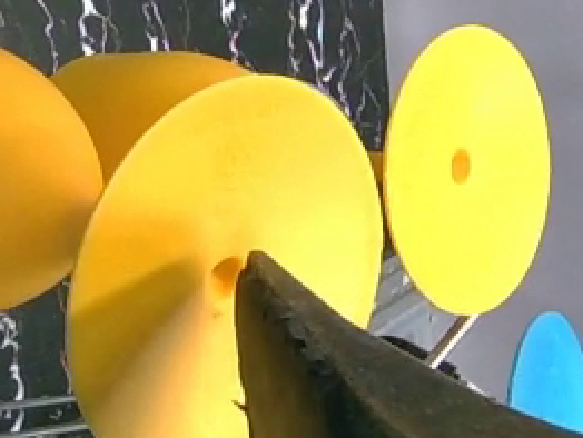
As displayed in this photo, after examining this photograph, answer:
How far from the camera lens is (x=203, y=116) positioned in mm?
144

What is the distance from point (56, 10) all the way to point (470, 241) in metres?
0.374

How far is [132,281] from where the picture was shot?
0.139 meters

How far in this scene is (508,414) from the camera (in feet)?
0.269

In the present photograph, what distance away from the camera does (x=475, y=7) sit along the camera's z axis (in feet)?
2.879

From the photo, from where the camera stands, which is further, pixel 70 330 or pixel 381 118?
pixel 381 118

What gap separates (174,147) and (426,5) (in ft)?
2.641

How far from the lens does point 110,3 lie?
1.868 feet

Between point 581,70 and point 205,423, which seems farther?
point 581,70

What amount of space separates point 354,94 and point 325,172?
68.6 cm

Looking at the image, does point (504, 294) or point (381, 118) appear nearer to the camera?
point (504, 294)

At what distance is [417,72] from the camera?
0.716 feet

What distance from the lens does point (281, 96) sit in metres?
0.156

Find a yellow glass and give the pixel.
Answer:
(190, 354)

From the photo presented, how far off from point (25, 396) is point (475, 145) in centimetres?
39.0

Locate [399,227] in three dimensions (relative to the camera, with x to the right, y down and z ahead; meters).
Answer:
(0.025, 0.002, 0.216)

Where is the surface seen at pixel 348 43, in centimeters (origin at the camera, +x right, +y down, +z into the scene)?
(5.1, -16.4, 82.4)

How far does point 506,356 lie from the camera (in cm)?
97.1
